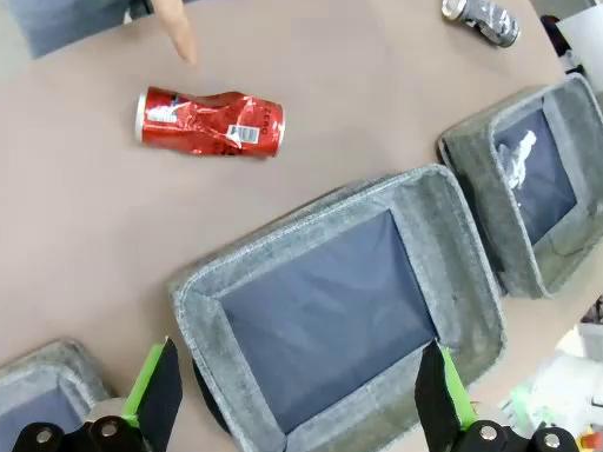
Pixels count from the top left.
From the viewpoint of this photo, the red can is 37.6cm away.
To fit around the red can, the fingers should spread 5.5cm.
